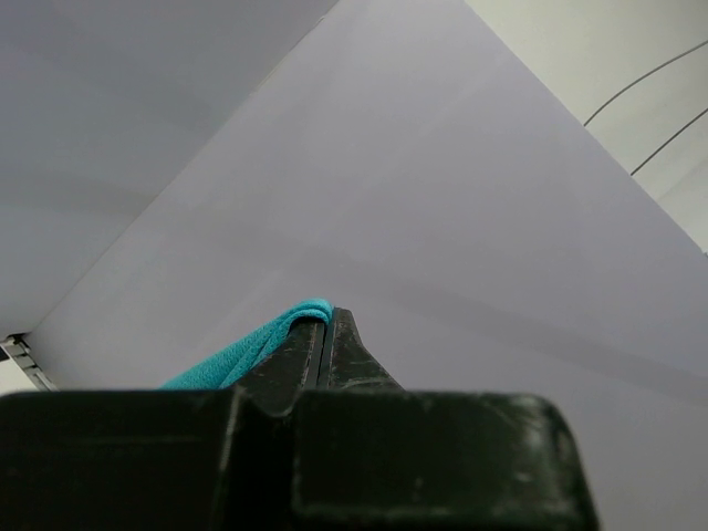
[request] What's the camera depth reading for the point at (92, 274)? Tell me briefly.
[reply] Looks like 80.5 centimetres.
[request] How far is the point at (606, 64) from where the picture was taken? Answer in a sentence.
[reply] The camera is 132.6 centimetres from the point at (606, 64).
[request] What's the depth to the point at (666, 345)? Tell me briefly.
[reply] About 63.7 centimetres.
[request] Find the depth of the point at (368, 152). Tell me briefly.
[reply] About 70.1 centimetres.
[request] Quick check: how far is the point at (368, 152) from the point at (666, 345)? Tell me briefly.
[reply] Approximately 53.6 centimetres.
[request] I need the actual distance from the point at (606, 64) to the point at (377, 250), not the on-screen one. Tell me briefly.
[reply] 114.7 centimetres
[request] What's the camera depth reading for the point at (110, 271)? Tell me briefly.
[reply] Estimated at 79.7 centimetres.
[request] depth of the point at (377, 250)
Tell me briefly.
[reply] Approximately 70.7 centimetres.
